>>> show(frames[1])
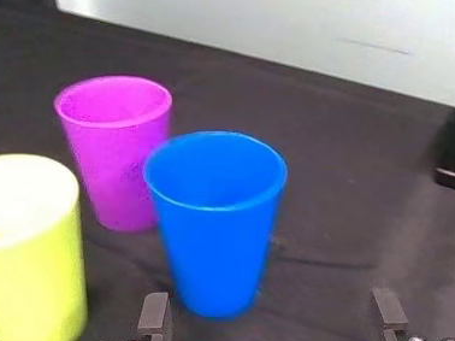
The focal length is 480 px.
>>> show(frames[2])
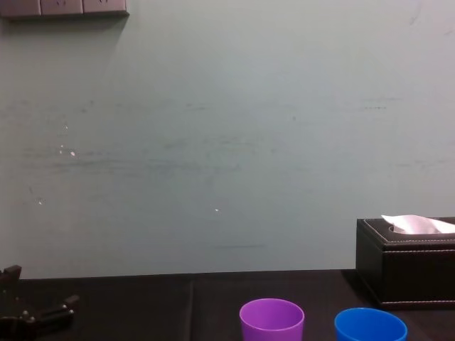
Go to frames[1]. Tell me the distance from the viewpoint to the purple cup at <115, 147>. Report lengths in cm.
25.6 centimeters
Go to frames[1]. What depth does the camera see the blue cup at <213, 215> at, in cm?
19.2 centimeters
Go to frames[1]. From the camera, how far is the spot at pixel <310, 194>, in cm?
34.0 centimeters
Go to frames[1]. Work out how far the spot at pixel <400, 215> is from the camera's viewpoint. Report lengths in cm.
32.0 centimeters
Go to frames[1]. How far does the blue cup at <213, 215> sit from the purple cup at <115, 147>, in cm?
8.9 centimeters
